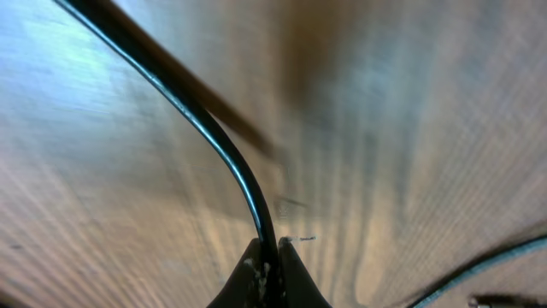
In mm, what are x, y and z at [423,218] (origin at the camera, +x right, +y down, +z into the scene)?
(57, 25, 106)

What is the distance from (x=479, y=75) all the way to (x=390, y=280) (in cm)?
11.4

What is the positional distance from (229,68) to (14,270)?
0.485 ft

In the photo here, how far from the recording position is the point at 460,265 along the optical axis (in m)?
0.13

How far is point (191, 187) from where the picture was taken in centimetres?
9.2

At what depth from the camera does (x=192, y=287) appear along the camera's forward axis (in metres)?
0.14

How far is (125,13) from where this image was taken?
5.6 centimetres

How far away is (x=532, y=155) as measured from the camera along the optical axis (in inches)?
3.34

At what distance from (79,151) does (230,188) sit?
0.05 metres

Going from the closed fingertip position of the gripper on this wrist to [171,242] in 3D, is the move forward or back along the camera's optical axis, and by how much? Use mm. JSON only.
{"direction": "forward", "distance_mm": 19}

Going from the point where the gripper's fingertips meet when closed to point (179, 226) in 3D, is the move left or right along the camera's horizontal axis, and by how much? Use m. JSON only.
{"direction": "left", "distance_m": 0.036}

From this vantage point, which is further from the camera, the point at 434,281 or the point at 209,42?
the point at 434,281

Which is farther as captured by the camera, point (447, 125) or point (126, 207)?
point (126, 207)

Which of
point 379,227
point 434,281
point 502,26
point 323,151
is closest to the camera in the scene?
point 502,26

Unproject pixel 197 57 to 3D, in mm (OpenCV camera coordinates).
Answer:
(-17, -22, 63)

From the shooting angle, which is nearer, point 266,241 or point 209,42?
point 209,42

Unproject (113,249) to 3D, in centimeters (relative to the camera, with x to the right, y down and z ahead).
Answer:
(-6.9, 4.0, 11.8)

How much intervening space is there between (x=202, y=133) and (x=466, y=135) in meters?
0.07

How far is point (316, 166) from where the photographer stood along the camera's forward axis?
0.283ft

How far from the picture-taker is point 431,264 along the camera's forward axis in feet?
0.43

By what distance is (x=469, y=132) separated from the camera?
0.257 feet

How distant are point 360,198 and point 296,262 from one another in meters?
0.04

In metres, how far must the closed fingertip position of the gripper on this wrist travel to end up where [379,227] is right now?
0.04

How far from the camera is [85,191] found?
0.302ft

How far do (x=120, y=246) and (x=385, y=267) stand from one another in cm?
12.0

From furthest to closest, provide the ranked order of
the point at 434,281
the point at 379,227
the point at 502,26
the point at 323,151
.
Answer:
1. the point at 434,281
2. the point at 379,227
3. the point at 323,151
4. the point at 502,26

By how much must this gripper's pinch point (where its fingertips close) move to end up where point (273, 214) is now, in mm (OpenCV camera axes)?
(1, -12, 8)
